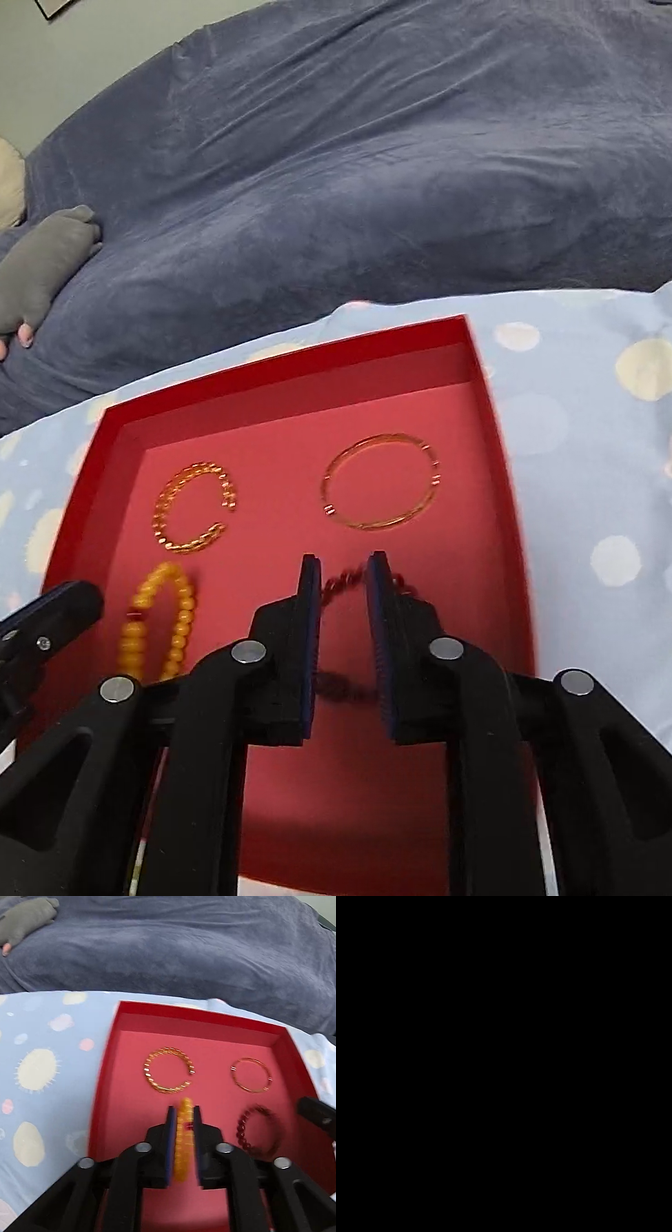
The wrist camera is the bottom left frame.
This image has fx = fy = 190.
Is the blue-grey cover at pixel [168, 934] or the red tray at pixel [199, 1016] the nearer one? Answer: the red tray
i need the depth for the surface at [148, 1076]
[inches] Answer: 8.2in
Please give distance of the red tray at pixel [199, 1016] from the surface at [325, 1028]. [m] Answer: 1.064m
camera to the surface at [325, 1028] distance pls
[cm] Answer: 80.7cm
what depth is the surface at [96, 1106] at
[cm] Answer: 14.2cm
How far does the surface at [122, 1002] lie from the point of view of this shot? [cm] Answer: 20.7cm
